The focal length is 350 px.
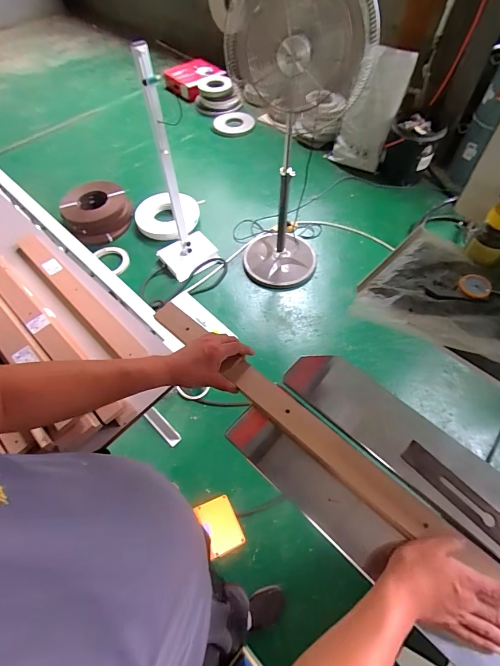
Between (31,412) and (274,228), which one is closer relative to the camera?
(31,412)

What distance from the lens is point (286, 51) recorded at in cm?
107.7

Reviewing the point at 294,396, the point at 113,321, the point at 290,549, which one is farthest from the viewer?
the point at 290,549

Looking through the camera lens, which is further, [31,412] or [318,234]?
[318,234]

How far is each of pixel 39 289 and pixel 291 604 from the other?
51.21 inches

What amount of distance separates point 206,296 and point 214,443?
772 millimetres

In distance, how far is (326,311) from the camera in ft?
6.00

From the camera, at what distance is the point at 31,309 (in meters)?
0.86

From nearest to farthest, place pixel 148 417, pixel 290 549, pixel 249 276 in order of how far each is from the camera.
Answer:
1. pixel 290 549
2. pixel 148 417
3. pixel 249 276

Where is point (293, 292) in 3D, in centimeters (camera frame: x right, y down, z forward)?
(24.1, -22.3, 190.0)

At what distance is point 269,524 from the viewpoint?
1319mm

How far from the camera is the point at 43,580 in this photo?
23.2cm

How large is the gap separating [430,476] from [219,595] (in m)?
0.36

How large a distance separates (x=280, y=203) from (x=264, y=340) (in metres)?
1.03

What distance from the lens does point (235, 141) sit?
250.4 centimetres

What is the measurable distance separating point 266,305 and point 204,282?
357 mm

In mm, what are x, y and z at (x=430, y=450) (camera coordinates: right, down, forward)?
(290, 188, 553)

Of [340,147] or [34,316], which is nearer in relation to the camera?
[34,316]

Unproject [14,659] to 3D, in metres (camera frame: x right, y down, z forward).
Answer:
(-0.125, 0.174, 0.184)

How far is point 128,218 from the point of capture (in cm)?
204.4

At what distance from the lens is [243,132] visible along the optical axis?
249.8cm

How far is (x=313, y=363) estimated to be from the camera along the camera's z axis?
25.02 inches

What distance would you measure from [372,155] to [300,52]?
56.99 inches
